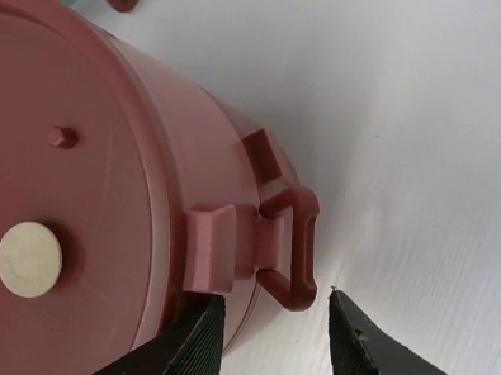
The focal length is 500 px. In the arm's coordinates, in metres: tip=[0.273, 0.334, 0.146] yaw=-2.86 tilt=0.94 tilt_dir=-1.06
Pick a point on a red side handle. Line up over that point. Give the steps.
Red side handle: pixel (294, 292)
Spot straight below the gripper: (284, 295)
Error right in the picture ≈ 0.004 m
Error up in the picture ≈ 0.002 m
Picture right, in the arm's axes = (cos(yaw), sin(yaw)) = (cos(-2.86), sin(-2.86)) = (-0.961, -0.278)
Picture up, in the arm's axes = (-sin(yaw), cos(yaw)) = (0.278, -0.961)
Move = error right * picture right + error up * picture up = 0.004 * (-0.961, -0.278) + 0.002 * (0.278, -0.961) = (-0.003, -0.003) m
Target = tip + move = (0.273, 0.334) + (-0.003, -0.003) = (0.270, 0.331) m
Length of the move = sqrt((-0.003)^2 + (-0.003)^2) = 0.004 m
Lined up already (within 0.02 m)? 0.004 < 0.02, so yes
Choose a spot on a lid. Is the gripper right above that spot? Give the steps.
Lid: pixel (15, 120)
Spot straight below the gripper: (284, 295)
Error right in the picture ≈ -0.066 m
Error up in the picture ≈ 0.051 m
Picture right, in the arm's axes = (cos(yaw), sin(yaw)) = (cos(-2.86), sin(-2.86)) = (-0.961, -0.278)
Picture up, in the arm's axes = (-sin(yaw), cos(yaw)) = (0.278, -0.961)
Move = error right * picture right + error up * picture up = -0.066 * (-0.961, -0.278) + 0.051 * (0.278, -0.961) = (0.078, -0.031) m
Target = tip + move = (0.273, 0.334) + (0.078, -0.031) = (0.351, 0.303) m
Length of the move = sqrt(0.078^2 + (-0.031)^2) = 0.084 m
Lined up (within 0.02 m)? 0.084 >= 0.02, so no
